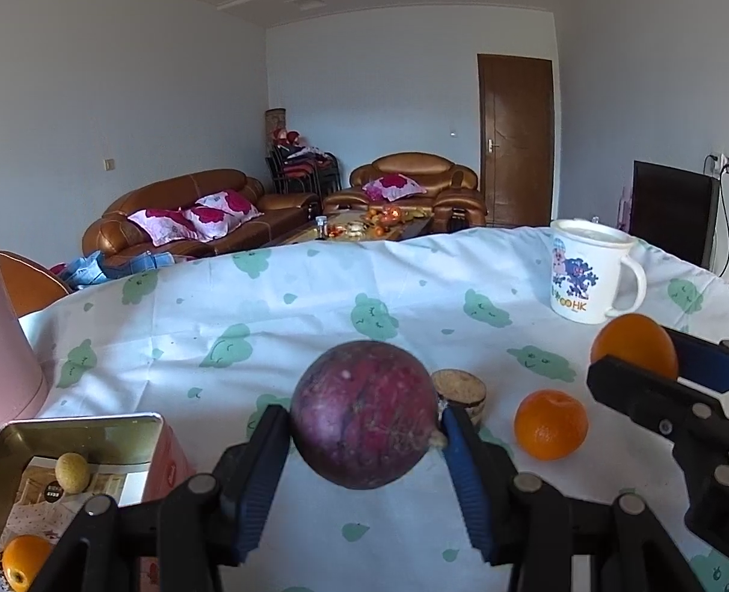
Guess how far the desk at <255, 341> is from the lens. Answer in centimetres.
Somewhere near 33.0 centimetres.
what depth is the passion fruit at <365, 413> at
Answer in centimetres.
The camera is 10.0 centimetres from the passion fruit at <365, 413>.
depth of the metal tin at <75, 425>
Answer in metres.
Close to 0.167 metres.
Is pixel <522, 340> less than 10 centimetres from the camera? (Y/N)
N
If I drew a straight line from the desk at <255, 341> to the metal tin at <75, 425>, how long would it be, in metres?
Looks like 0.186 metres.
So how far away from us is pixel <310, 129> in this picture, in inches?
It's roughly 166.0 inches from the lens.
